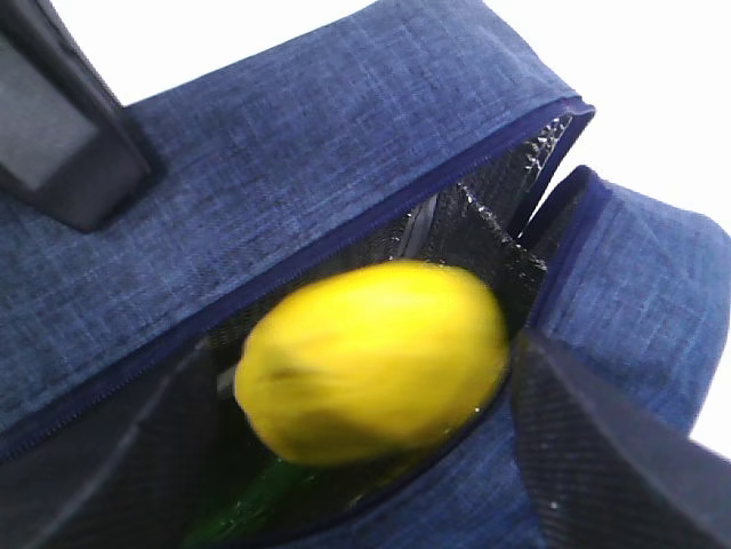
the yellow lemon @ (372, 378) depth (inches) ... 5
